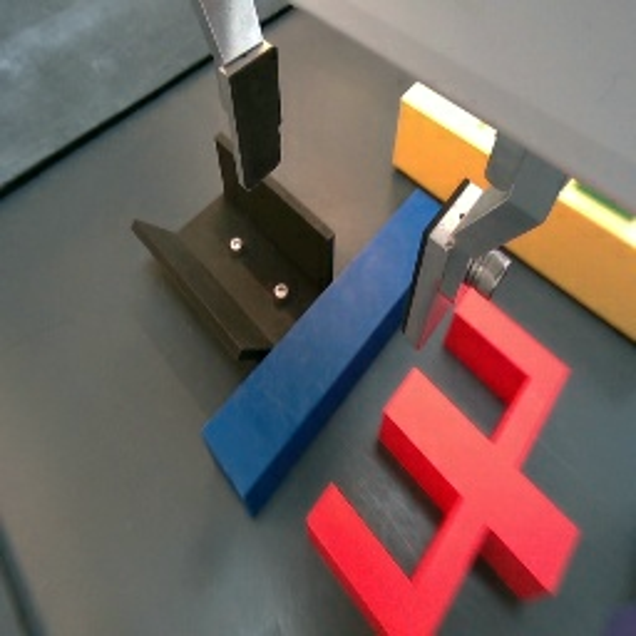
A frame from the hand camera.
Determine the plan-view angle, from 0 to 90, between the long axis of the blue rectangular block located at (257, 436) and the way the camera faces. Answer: 44 deg
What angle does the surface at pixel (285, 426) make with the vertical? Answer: 89 deg
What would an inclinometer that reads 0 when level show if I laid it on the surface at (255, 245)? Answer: 0 deg
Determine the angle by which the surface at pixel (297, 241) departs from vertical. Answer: 1 deg
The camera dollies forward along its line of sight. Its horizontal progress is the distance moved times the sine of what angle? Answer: 34 deg
